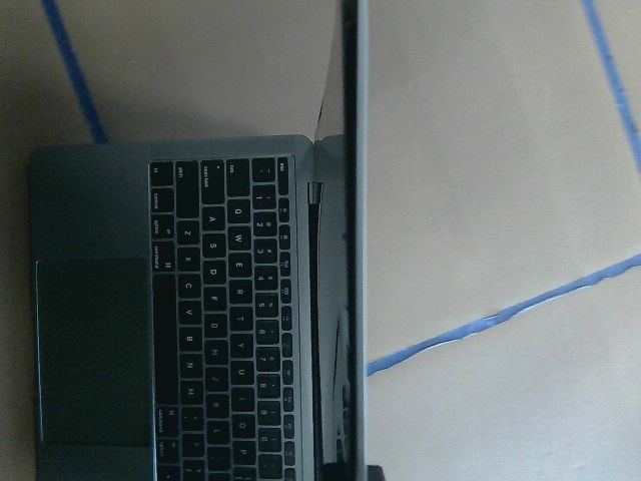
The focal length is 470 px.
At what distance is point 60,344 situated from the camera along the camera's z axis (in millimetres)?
318

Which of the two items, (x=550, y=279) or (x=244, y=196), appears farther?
(x=550, y=279)

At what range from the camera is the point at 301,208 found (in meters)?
0.280

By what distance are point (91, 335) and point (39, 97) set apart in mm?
184

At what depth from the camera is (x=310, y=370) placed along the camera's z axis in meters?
0.282

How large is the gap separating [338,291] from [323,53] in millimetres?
286

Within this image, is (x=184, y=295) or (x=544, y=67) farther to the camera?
(x=544, y=67)

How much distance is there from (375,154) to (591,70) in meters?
0.191

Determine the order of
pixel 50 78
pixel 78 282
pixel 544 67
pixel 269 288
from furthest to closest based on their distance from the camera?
pixel 544 67
pixel 50 78
pixel 78 282
pixel 269 288

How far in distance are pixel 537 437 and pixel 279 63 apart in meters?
0.362

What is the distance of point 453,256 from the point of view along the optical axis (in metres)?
0.370

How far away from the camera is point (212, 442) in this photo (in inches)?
11.34

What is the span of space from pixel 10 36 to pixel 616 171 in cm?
48.4

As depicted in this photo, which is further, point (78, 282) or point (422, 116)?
point (422, 116)

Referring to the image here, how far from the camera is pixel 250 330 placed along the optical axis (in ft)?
0.934

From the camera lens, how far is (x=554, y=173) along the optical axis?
0.375 m

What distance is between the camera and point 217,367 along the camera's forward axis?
0.946 ft

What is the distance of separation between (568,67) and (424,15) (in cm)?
12.5

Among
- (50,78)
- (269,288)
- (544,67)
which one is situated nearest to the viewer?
(269,288)

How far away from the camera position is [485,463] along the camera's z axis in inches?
14.73

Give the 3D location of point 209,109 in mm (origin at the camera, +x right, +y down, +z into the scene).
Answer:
(-85, -102, 356)

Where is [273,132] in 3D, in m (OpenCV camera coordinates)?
(-0.036, -0.085, 0.360)

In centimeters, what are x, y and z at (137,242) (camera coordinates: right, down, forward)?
(-11.8, -0.1, 30.1)
